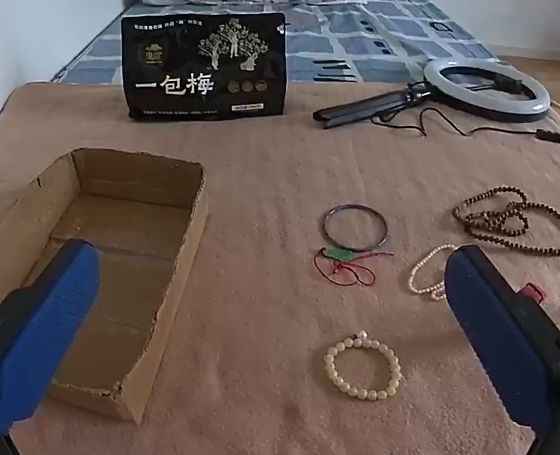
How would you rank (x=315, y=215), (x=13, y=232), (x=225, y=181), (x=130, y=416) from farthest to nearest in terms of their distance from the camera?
1. (x=225, y=181)
2. (x=315, y=215)
3. (x=13, y=232)
4. (x=130, y=416)

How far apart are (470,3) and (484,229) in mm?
1579

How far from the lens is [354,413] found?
11.87 inches

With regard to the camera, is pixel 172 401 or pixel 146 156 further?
pixel 146 156

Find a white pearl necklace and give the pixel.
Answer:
(429, 279)

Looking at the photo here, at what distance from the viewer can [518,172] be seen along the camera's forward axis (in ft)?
1.707

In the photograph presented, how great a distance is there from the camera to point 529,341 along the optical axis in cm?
7.5

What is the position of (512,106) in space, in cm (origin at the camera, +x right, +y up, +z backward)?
(37.8, 17.6, -60.9)

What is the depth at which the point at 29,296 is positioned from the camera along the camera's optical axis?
86mm

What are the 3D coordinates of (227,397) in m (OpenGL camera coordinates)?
(-0.038, -0.131, -0.311)

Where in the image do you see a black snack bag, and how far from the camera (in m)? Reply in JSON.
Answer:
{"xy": [205, 65], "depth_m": 0.560}

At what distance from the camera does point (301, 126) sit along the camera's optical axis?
599 millimetres

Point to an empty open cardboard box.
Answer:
(98, 265)

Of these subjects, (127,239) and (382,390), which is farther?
(127,239)

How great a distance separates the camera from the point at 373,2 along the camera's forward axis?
1.203m

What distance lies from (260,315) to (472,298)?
281 mm

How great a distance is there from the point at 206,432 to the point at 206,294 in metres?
0.130

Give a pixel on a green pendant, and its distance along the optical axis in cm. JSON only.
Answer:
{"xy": [339, 255], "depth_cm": 42.0}

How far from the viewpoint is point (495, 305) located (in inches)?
3.48

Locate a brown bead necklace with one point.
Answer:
[513,220]

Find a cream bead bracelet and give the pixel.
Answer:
[363, 365]

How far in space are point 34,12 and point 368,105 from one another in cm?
62.1

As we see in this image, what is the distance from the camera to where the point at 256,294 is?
1.259 feet
